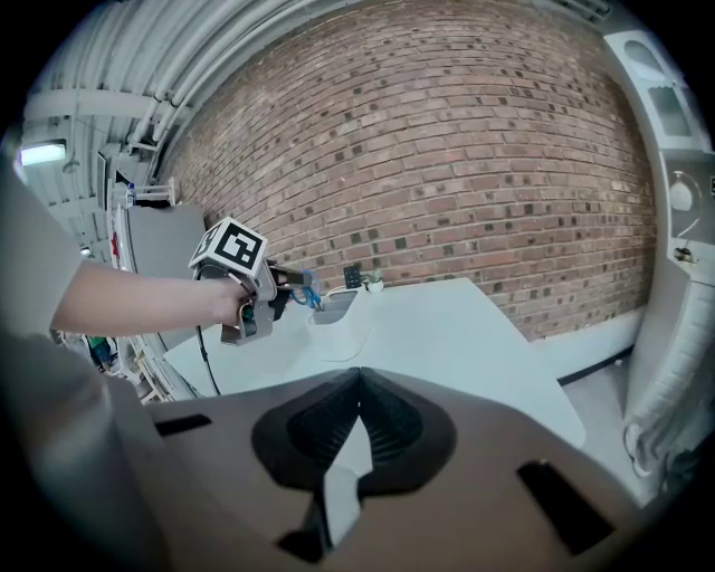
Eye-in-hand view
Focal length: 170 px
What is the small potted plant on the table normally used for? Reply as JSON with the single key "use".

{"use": "decoration"}

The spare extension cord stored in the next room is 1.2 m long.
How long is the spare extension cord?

1.2 m

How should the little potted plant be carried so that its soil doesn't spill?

Upright, held by its pot

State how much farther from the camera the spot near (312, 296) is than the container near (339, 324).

0.050m

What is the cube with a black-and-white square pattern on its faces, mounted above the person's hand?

A fiducial marker cube

